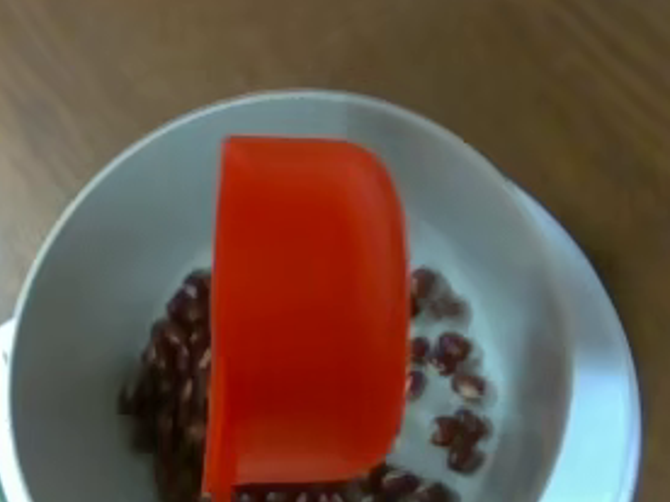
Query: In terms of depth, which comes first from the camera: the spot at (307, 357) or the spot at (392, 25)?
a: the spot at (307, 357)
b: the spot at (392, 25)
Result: a
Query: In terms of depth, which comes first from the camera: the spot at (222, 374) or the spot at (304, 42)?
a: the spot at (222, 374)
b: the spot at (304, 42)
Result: a
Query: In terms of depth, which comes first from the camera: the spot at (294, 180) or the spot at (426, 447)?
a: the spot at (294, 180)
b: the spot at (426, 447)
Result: a
